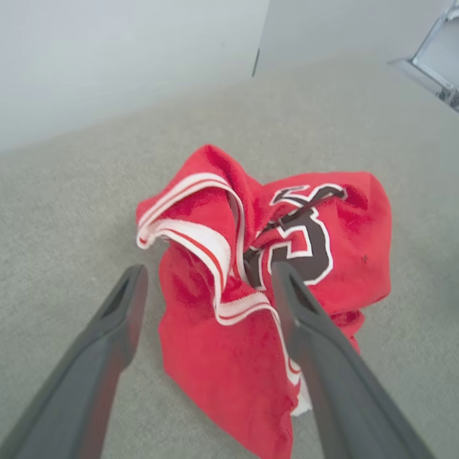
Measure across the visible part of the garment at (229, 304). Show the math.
Real size ≈ 17.4 cm
Edges: (179, 386), (311, 173)
Size in pixels = sqrt((311 - 179)^2 + (386 - 173)^2) = 251 px
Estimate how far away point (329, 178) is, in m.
0.227
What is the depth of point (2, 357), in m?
0.220
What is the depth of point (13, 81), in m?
0.428
